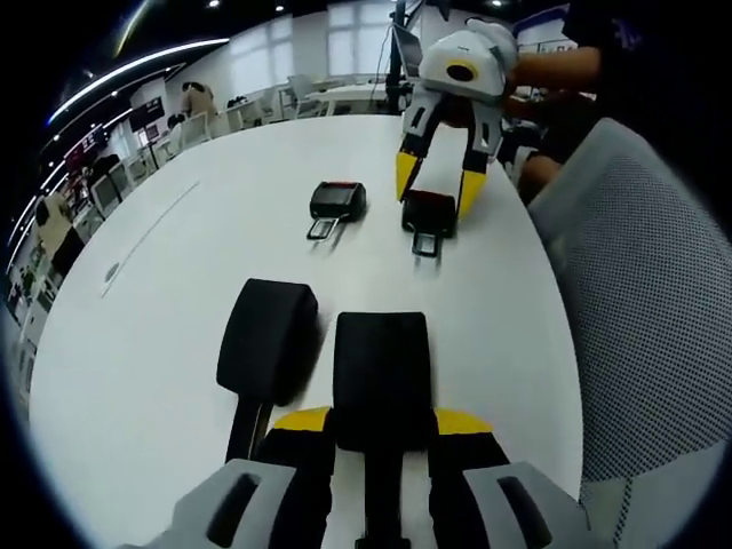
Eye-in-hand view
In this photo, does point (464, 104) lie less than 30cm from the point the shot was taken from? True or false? true
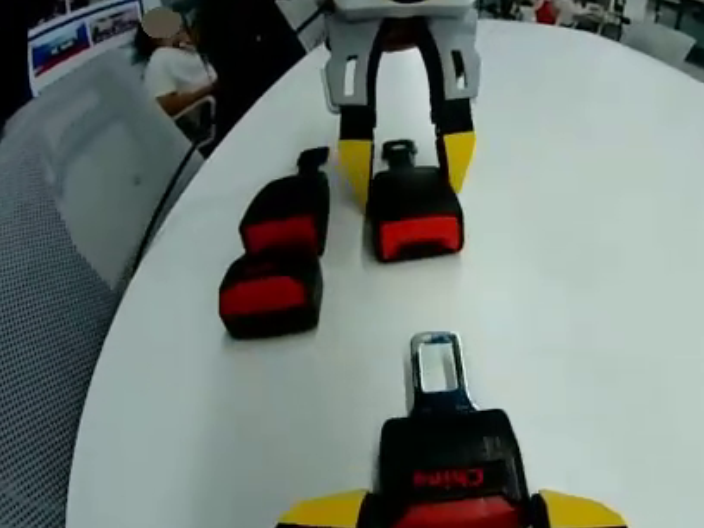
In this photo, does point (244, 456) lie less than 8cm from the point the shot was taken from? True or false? false
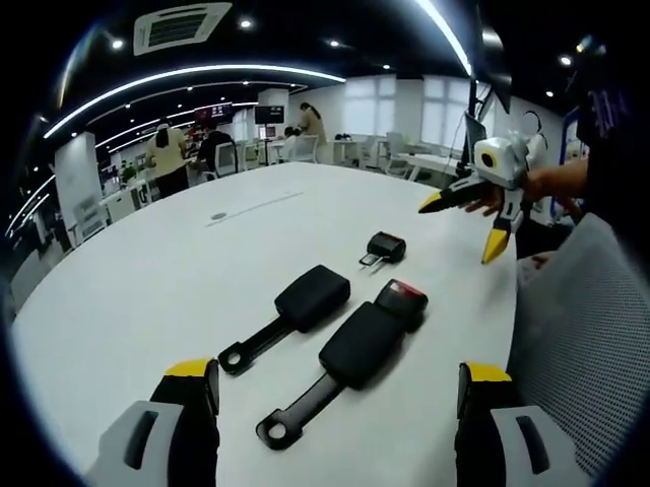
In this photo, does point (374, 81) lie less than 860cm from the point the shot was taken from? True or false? true
